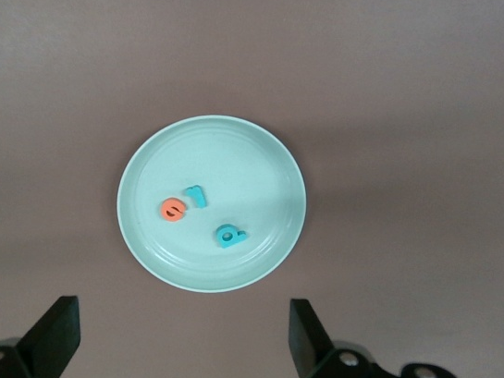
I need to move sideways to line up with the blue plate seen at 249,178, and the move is 5.4 centimeters right.
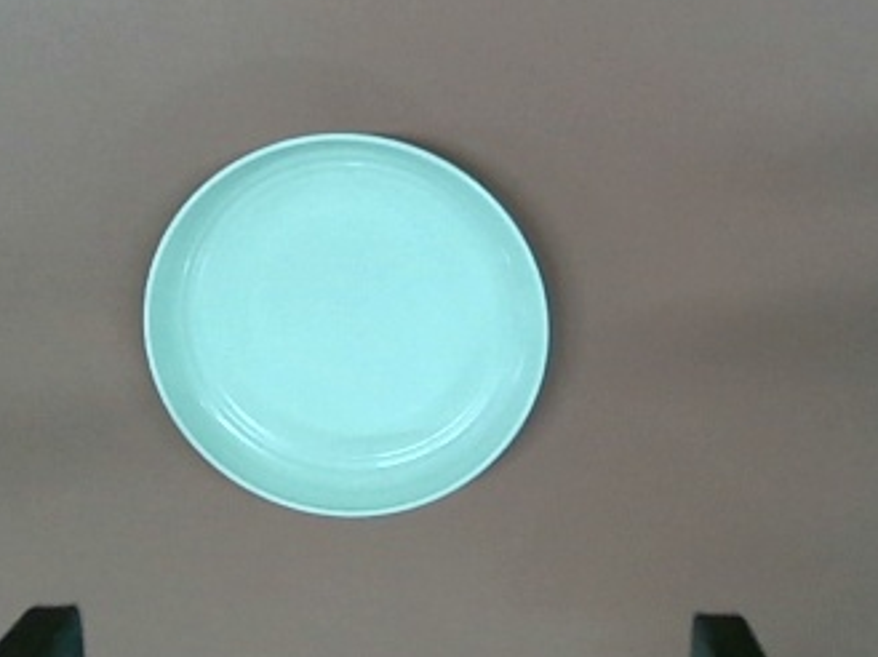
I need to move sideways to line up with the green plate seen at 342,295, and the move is 4.8 centimeters left.
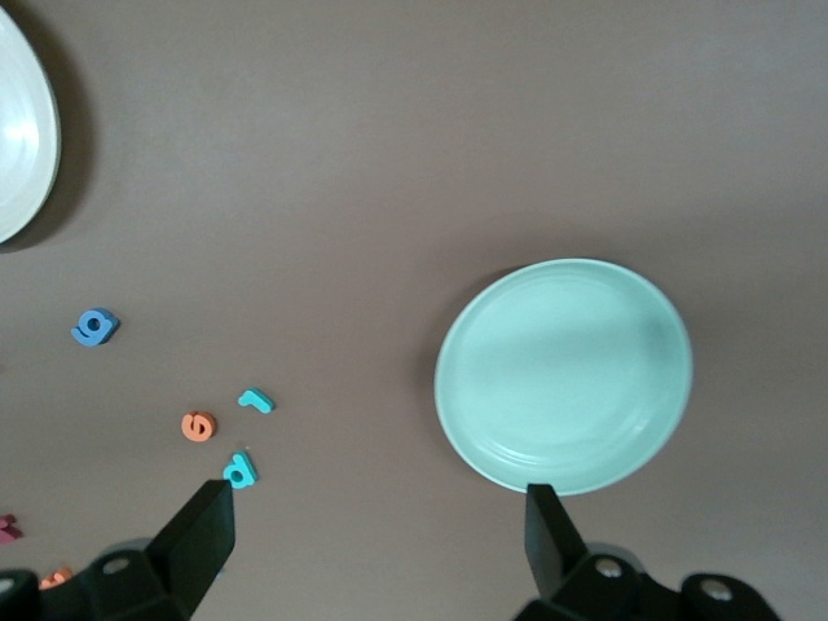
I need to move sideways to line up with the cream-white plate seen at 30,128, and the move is 26.7 centimeters left.
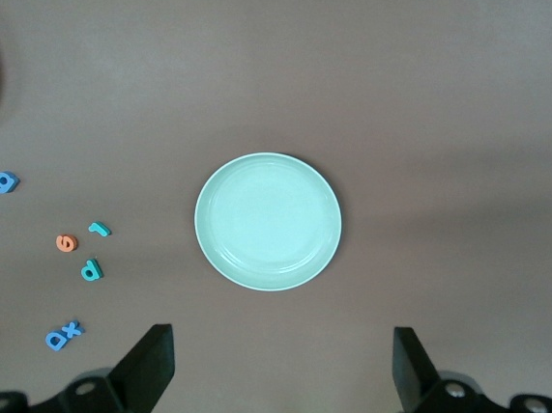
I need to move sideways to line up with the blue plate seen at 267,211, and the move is 4.8 centimeters left.
